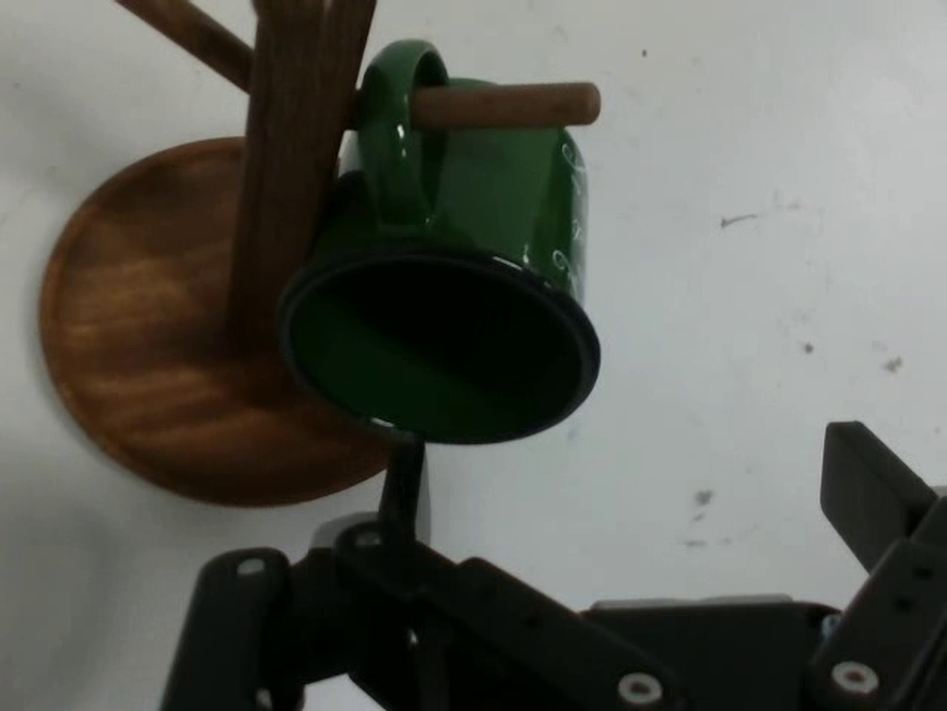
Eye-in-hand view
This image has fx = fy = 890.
How long is the peg at pixel (503, 105), measured along its longest visible side in m? Answer: 0.046 metres.
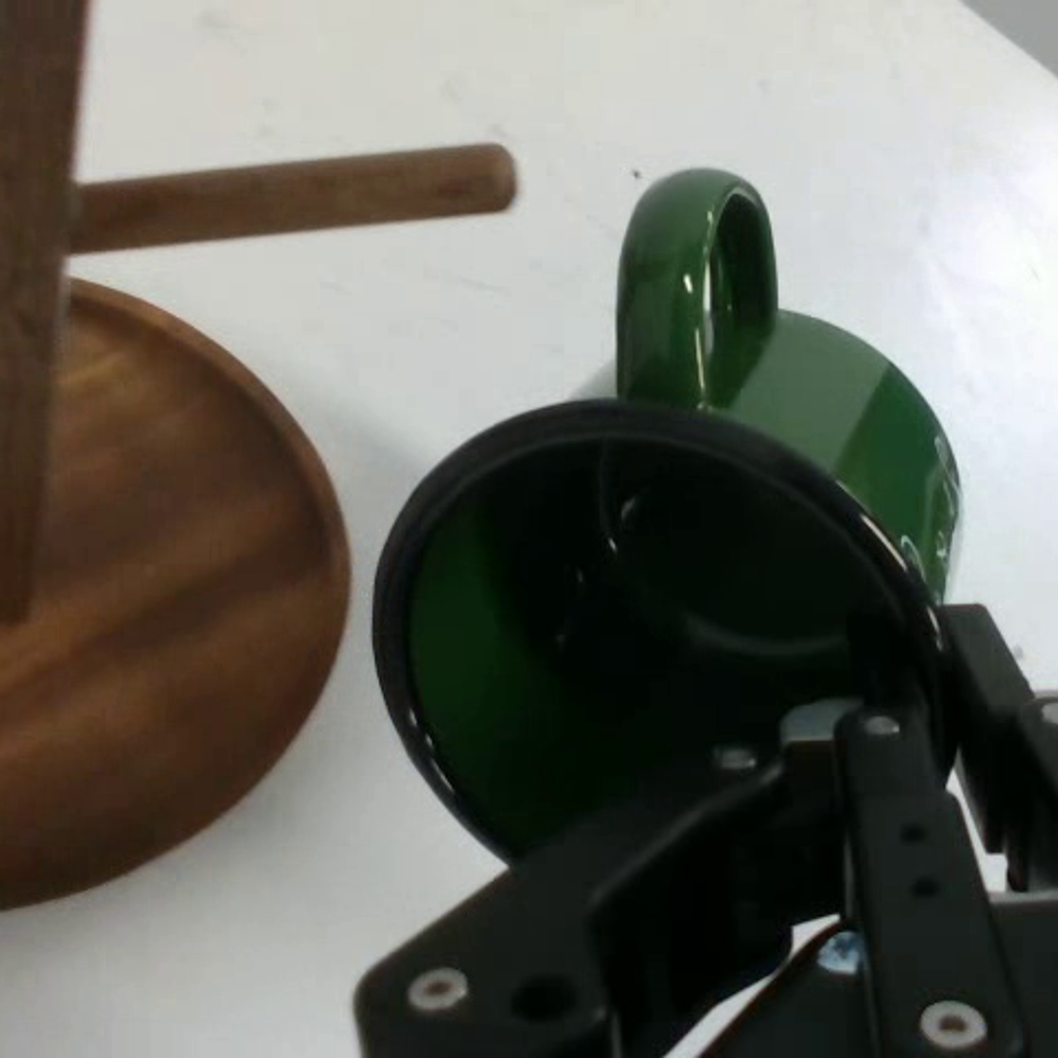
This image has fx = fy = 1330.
How long is the bare peg at pixel (285, 192), measured along its longest visible side in m? Answer: 0.059 metres.
